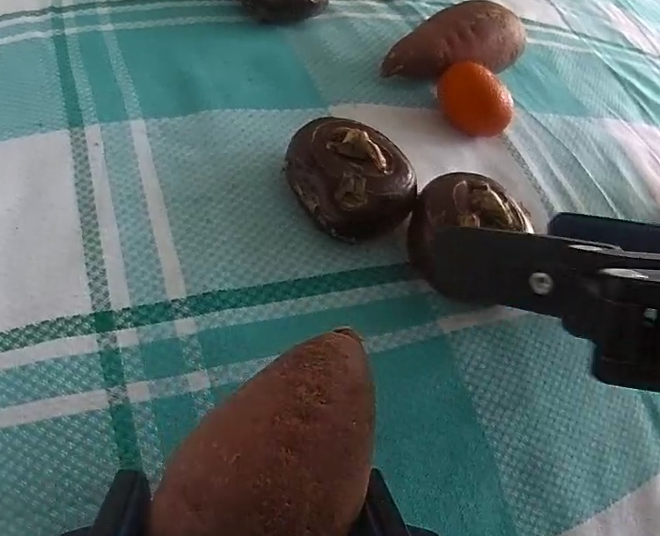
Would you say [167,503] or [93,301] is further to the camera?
[93,301]

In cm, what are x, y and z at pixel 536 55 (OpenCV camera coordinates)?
(13.5, -13.8, 31.4)

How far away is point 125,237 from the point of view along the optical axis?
0.517ft

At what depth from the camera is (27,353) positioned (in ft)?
0.422

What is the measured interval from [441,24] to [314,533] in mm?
223

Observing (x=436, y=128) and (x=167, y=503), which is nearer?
(x=167, y=503)

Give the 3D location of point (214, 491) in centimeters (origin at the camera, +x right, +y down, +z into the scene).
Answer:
(-1.8, 3.6, 8.0)

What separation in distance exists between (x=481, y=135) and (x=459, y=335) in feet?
0.334

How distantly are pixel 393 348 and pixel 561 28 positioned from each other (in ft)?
1.078

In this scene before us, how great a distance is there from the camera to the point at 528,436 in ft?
0.510

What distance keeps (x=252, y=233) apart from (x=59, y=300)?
63 millimetres

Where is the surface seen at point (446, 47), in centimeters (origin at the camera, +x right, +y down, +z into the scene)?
(5.4, -9.9, 22.7)

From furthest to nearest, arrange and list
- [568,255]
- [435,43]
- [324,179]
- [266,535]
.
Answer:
[435,43], [324,179], [568,255], [266,535]

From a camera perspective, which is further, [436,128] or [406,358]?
[436,128]

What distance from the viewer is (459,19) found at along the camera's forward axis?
231mm

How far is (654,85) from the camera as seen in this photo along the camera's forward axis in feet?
1.206

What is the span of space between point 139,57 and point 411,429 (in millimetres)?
180

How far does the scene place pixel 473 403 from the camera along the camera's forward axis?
0.157 meters

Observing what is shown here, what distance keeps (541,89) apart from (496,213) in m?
0.165

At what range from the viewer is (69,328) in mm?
136

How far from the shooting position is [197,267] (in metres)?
0.159

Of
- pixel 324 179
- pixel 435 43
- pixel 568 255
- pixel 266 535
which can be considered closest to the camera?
pixel 266 535

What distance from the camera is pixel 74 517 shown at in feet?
0.360
